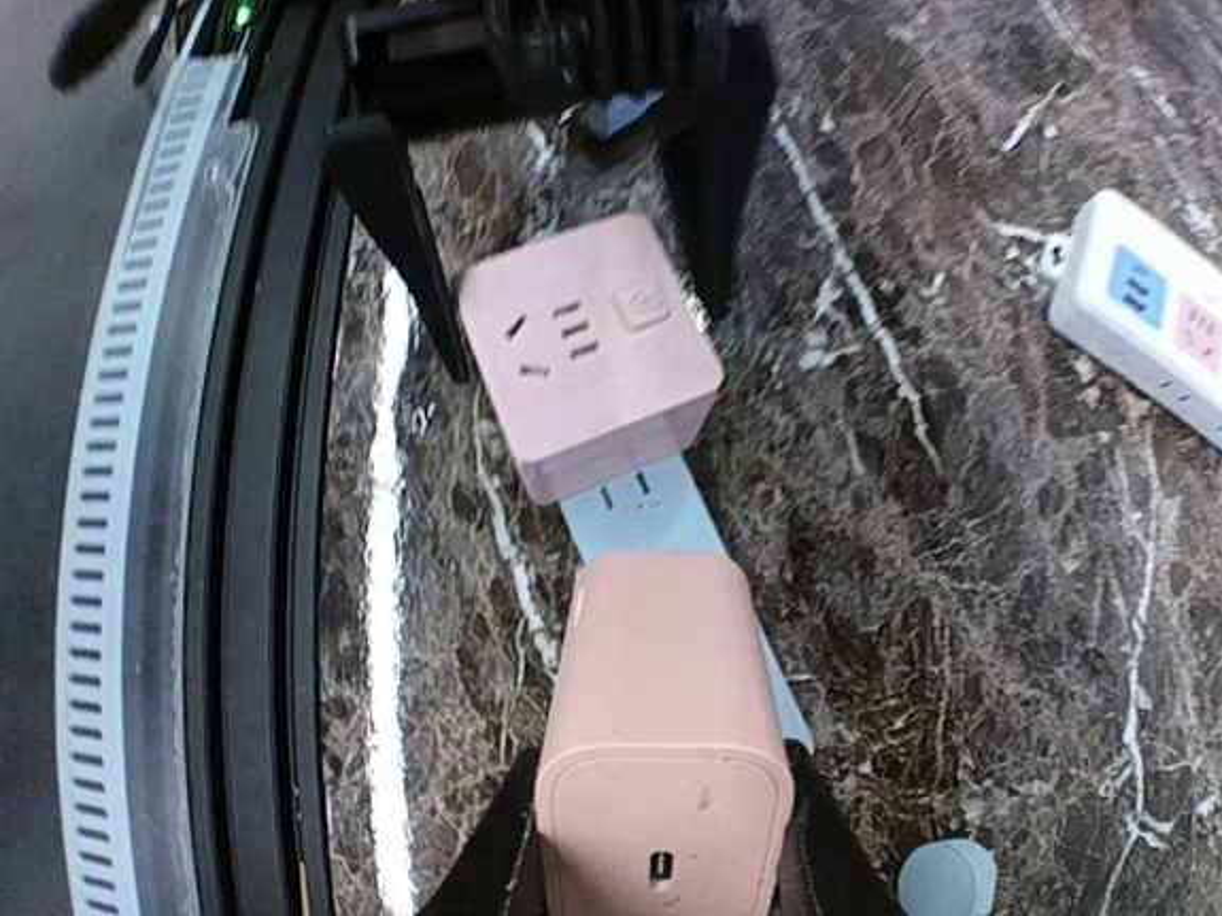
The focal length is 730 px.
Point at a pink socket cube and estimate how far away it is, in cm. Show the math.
Pixel: (602, 372)
Opposite edges: (550, 239), (638, 467)
Span in the image = √((638 - 550)² + (467 - 239)²) = 244 px
True span ≈ 6.9 cm
Depth = focal length · true span / span in the image = 730 · 6.9 / 244 = 20.6 cm
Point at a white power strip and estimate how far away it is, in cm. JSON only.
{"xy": [1140, 300], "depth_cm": 28.2}
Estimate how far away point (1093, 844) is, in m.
0.23
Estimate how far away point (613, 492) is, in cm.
24.3
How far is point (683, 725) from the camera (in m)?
0.07
